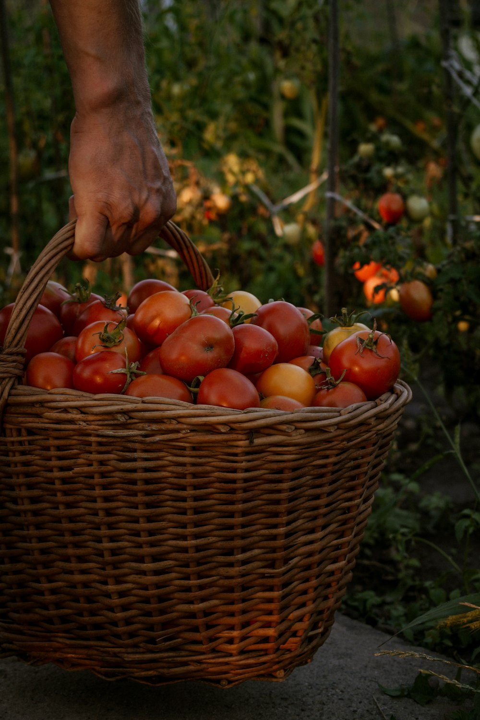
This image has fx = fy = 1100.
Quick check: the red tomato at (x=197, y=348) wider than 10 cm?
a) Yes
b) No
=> b
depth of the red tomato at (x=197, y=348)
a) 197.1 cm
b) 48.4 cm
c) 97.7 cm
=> c
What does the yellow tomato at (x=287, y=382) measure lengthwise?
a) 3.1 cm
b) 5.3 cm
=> b
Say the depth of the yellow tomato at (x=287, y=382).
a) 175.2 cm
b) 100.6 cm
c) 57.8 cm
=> b
